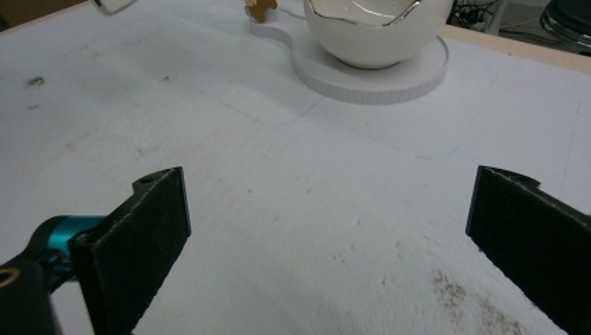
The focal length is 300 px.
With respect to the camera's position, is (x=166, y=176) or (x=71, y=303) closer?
(x=166, y=176)

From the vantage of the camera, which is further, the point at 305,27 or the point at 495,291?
the point at 305,27

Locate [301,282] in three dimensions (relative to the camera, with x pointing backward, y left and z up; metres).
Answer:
(-0.180, -0.004, -0.069)

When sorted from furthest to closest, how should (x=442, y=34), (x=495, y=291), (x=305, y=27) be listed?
(x=442, y=34) > (x=305, y=27) > (x=495, y=291)

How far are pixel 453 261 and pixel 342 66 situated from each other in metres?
0.209

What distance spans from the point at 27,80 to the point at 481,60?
51.7 centimetres

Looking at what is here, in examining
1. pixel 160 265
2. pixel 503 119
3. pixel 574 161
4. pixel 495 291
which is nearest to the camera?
pixel 160 265

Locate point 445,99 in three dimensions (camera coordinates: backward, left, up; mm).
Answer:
(-286, -142, 64)

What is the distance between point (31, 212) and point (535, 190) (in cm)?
30.0

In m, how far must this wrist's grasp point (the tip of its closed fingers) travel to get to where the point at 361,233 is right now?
0.101

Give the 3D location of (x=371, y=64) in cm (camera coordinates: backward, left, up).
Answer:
(-28.9, -7.3, 9.8)

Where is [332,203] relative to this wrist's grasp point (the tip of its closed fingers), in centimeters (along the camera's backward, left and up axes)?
(-10.4, -1.8, -1.9)

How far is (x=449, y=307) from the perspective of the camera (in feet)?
0.548

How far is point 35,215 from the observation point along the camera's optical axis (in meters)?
0.223

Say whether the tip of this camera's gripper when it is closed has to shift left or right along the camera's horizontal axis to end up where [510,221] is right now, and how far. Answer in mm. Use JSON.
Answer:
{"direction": "right", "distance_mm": 47}

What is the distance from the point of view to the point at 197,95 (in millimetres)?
312

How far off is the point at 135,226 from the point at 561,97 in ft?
1.188

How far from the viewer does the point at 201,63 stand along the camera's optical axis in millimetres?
353

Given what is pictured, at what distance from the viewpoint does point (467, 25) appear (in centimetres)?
164.3

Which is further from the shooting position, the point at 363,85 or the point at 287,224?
the point at 363,85

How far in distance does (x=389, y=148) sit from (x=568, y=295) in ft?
0.622

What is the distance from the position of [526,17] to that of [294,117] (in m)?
2.116

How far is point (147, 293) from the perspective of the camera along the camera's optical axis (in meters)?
0.071

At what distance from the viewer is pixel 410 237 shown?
0.641 ft

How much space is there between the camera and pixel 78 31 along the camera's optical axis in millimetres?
434

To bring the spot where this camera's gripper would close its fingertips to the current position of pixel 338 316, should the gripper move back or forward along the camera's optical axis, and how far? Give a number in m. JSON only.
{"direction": "forward", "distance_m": 0.055}

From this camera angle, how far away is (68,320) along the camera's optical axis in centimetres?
17.4
